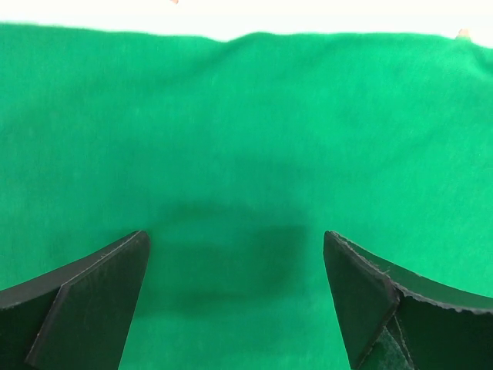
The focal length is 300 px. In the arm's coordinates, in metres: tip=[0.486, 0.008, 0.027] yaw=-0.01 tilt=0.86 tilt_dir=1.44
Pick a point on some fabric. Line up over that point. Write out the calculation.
Fabric: pixel (252, 144)
Going straight down, the gripper lands at: (232, 233)
Gap right in the picture: about 0.010 m
Gap up in the picture: about 0.047 m
Picture right, in the arm's axes = (cos(yaw), sin(yaw)) = (cos(-0.01), sin(-0.01)) = (1.000, -0.010)
Picture up, in the arm's axes = (-sin(yaw), cos(yaw)) = (0.010, 1.000)
Move = gap right * picture right + gap up * picture up = 0.010 * (1.000, -0.010) + 0.047 * (0.010, 1.000) = (0.010, 0.047) m
New position = tip + move = (0.486, 0.008) + (0.010, 0.047) = (0.496, 0.055) m
Distance to move = sqrt(0.010^2 + 0.047^2) = 0.048 m
Lined up to begin with (within 0.02 m)? 0.048 >= 0.02, so no
